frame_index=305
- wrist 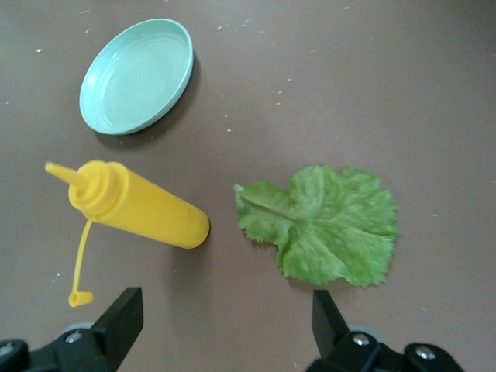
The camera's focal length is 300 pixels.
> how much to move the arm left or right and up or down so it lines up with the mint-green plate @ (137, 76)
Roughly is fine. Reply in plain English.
Jog 0.16 metres to the left and 0.20 metres up.
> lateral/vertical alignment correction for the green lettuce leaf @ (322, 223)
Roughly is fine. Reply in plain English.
Correction is 0.08 metres to the right and 0.01 metres up.
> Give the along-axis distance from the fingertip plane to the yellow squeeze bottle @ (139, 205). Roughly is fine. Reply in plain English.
0.08 metres or so.
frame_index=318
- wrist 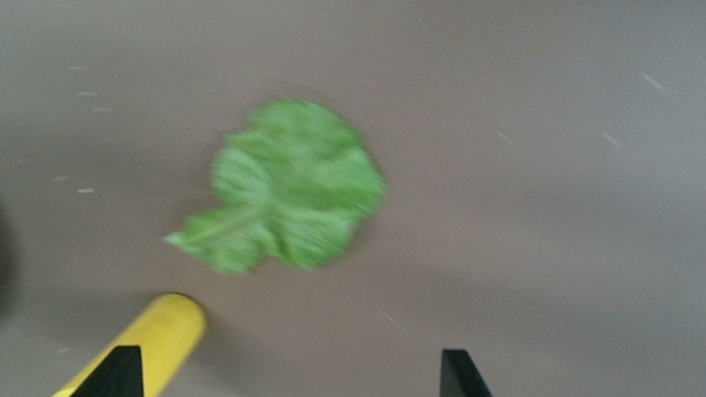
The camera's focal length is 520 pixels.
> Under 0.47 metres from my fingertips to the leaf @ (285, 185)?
yes
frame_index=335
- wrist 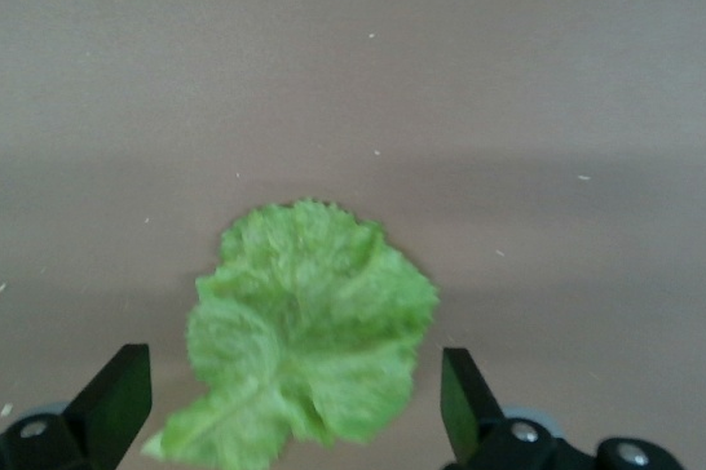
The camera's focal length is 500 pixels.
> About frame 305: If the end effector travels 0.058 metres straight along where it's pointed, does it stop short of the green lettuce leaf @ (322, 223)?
yes
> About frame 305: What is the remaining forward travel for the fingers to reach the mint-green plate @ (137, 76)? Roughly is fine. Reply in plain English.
Looks like 0.33 metres.
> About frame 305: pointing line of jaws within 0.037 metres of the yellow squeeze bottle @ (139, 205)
no
